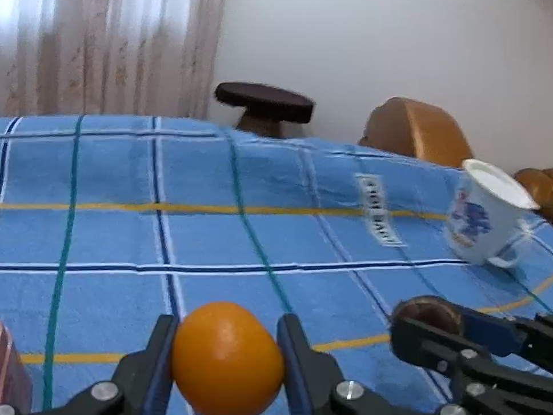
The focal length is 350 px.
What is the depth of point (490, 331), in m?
0.136
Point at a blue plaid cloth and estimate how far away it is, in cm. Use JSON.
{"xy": [80, 228], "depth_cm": 27.2}
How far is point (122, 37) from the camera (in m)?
1.359
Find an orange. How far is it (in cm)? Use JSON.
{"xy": [226, 363], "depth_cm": 9.2}
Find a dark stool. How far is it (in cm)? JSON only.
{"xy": [271, 104], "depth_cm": 186.7}
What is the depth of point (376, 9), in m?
1.826
